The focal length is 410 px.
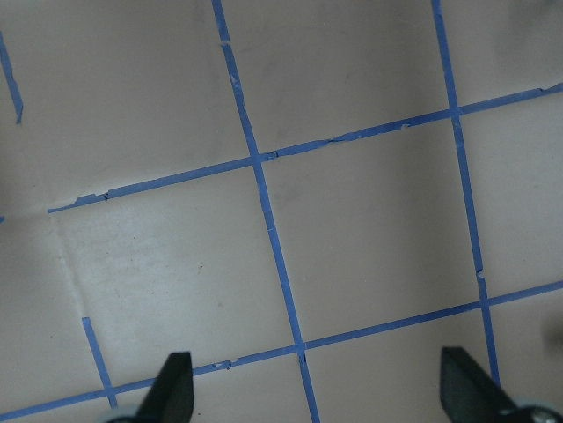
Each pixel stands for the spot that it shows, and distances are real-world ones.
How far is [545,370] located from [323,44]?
50.4 centimetres

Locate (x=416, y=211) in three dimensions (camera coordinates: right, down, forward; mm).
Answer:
(157, 3, 492)

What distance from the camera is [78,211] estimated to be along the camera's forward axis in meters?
0.477

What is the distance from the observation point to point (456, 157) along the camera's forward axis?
0.484 meters

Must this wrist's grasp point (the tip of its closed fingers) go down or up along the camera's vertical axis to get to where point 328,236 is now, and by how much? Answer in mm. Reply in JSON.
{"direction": "up", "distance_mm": 26}

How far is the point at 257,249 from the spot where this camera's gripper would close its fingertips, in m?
0.336

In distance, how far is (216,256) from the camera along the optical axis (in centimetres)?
49.2

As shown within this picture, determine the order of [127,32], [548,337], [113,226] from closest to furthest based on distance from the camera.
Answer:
[127,32], [113,226], [548,337]

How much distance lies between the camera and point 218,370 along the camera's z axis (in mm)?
516

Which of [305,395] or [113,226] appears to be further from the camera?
[305,395]

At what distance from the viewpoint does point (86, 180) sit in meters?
0.472

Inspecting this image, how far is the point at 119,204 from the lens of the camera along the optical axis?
47.8cm

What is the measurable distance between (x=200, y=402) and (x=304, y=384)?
13.6 centimetres

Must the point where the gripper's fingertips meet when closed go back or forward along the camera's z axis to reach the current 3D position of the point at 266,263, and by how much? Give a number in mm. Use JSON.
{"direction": "forward", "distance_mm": 336}

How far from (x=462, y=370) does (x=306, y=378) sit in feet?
1.405

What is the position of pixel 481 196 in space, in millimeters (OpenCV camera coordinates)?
(236, -15, 492)

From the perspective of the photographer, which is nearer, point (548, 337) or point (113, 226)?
point (113, 226)

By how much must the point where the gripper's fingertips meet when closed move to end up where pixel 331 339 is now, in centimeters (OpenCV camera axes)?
(4.5, 10.5, 35.5)

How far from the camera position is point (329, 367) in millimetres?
520

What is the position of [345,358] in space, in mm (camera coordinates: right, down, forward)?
(75, 191, 519)

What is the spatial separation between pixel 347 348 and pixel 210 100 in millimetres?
347

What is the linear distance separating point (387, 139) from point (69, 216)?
384 mm

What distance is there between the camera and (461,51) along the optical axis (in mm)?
465

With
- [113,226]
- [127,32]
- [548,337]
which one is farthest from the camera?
[548,337]

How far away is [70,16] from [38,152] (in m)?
0.155

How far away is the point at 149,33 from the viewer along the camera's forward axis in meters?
0.450
